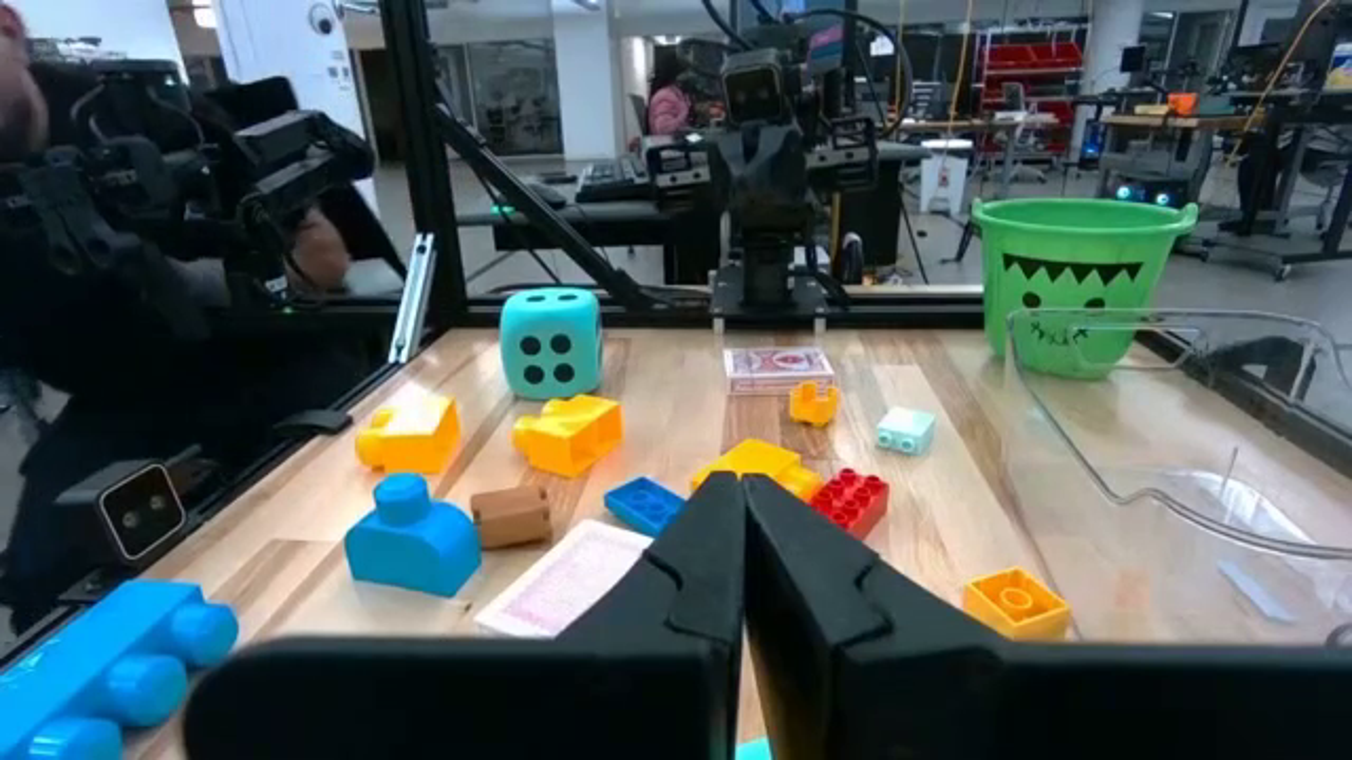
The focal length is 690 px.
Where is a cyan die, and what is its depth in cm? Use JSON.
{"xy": [552, 315], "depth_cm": 56.7}
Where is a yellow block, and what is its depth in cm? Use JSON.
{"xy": [1010, 602], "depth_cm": 31.5}
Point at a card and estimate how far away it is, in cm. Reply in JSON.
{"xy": [588, 560], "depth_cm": 35.4}
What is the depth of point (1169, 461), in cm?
46.3
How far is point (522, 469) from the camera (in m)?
0.483
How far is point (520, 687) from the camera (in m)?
0.035
